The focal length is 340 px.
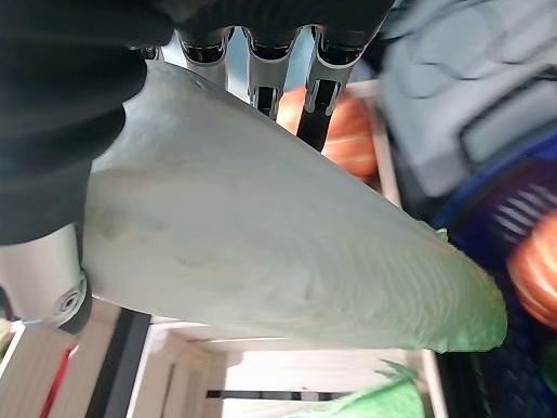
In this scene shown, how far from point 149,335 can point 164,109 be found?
1.700 feet

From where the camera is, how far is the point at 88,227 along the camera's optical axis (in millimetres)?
82

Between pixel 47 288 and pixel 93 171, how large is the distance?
0.029 meters

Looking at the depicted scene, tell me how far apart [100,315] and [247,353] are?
0.846ft

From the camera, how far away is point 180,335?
536 mm

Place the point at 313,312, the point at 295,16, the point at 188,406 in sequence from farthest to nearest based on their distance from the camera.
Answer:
the point at 188,406 → the point at 313,312 → the point at 295,16

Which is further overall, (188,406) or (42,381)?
(188,406)

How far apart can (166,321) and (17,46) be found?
54.7cm

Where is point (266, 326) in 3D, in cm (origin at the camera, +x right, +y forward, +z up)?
(-0.5, 12.5, -4.3)

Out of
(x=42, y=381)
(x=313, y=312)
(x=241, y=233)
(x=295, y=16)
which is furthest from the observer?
(x=42, y=381)

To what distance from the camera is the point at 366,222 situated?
139 millimetres

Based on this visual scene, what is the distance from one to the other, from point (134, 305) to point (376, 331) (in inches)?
3.66

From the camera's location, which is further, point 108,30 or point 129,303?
point 129,303

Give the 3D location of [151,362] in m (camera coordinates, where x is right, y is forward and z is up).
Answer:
(-0.199, 0.514, -0.240)

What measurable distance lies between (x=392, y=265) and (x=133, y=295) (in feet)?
0.337

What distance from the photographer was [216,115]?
0.105m

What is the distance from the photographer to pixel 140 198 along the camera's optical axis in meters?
0.088

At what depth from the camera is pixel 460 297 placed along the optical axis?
7.94 inches

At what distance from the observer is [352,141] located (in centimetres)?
62.1

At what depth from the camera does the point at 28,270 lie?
6.8cm

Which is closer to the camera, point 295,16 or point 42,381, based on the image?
point 295,16

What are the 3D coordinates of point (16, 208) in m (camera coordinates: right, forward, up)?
(-0.050, 0.061, 0.000)

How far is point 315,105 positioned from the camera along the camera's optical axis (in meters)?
0.148
